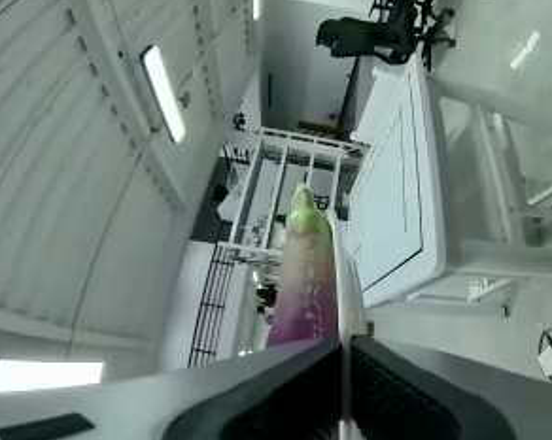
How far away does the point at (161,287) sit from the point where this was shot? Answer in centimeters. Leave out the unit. 356
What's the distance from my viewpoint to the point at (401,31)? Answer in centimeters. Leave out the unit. 218
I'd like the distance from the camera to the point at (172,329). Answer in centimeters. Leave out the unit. 357
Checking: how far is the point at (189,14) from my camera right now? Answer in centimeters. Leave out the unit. 256
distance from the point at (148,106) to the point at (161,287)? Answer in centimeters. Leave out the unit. 211
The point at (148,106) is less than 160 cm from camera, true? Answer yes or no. No
